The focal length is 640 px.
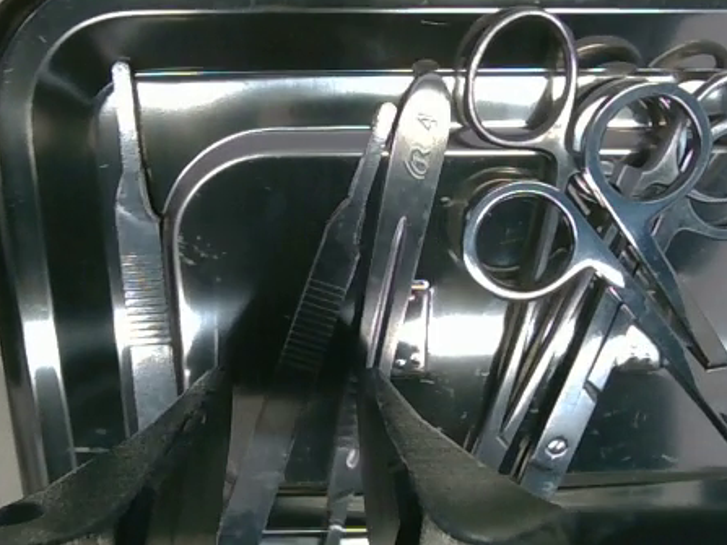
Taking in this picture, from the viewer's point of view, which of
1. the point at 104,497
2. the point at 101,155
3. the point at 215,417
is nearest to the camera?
the point at 104,497

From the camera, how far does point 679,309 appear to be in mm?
155

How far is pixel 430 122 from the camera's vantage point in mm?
138

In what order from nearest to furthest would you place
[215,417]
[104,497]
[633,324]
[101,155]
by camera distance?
[104,497] → [215,417] → [101,155] → [633,324]

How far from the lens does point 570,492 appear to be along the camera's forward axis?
0.567ft

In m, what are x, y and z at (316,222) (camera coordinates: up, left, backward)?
(0.012, 0.011, -0.146)

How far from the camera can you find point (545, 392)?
163 mm

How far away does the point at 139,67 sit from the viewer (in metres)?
0.13

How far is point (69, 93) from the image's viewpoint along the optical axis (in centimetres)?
13.2

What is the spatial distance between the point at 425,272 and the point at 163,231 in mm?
62

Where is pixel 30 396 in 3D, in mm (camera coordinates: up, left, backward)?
(-30, 81, -150)

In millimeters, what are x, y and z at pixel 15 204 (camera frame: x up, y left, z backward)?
(15, 77, -136)

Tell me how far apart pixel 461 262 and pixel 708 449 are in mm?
87

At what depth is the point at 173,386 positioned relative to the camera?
0.514 ft

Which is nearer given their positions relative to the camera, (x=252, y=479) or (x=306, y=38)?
(x=306, y=38)

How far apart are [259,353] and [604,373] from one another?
85 mm

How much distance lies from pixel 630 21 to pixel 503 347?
7.8 centimetres

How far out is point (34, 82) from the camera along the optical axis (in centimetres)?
13.0

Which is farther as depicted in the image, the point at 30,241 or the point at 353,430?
the point at 353,430

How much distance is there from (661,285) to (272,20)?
0.11m

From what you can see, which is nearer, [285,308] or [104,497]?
[104,497]

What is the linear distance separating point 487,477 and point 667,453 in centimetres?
11.0

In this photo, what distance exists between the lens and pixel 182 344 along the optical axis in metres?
0.15
